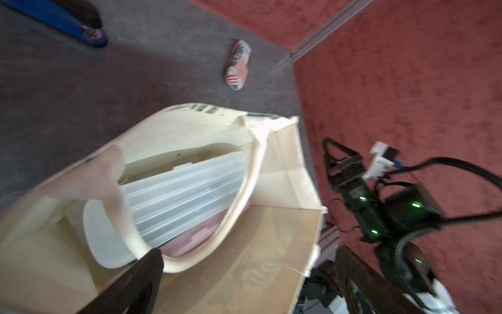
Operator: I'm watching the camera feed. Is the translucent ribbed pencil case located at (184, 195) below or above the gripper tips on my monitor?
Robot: above
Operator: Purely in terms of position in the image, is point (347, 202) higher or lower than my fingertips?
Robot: higher
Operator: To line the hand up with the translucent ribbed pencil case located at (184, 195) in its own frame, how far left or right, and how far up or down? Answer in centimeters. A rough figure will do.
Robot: 8 centimeters to the left and 6 centimeters down
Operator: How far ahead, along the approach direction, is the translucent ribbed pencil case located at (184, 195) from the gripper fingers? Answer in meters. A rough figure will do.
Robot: roughly 0.12 meters
